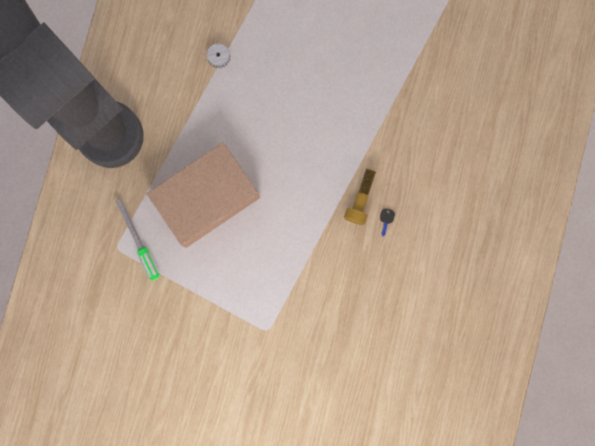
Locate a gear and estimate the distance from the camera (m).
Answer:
[219, 59], 1.169 m

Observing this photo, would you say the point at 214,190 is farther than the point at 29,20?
Yes

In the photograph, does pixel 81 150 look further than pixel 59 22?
No

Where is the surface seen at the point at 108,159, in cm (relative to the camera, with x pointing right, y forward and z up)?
(-25.5, 113.4, 8.6)

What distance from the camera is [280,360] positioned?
1.145 metres

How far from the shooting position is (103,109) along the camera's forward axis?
97.6 centimetres

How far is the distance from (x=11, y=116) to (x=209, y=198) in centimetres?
104.7

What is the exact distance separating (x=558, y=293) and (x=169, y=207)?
1.146 m

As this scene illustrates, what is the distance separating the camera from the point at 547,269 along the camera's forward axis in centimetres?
115.7

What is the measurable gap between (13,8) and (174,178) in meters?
0.371

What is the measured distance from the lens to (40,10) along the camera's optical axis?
1996 mm

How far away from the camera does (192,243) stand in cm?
115.9

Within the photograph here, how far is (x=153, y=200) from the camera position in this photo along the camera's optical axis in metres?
1.111

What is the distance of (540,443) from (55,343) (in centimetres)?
121.3

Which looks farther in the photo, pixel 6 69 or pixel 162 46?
pixel 162 46

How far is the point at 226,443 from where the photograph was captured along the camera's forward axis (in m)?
1.135

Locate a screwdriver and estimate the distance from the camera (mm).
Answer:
[142, 250], 1142 mm

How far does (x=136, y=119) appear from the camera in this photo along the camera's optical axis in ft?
3.746

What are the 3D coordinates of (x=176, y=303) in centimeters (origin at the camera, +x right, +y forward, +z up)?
(-16.6, 115.2, -11.0)
